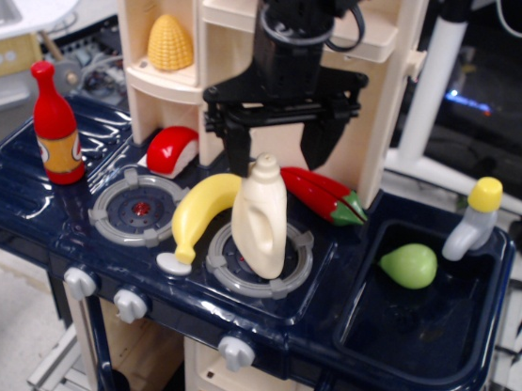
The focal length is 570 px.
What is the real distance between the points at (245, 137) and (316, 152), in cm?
5.8
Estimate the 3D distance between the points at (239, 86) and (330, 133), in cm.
6.9
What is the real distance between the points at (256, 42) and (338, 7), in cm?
7.0
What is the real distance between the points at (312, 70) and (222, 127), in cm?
6.6
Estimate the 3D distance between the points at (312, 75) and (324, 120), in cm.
3.8
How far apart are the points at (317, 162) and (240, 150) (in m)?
0.060
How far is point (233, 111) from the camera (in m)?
0.350
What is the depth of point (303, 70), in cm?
32.9
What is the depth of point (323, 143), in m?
0.375
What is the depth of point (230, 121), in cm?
34.8
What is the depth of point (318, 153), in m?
0.383
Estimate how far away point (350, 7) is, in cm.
30.4
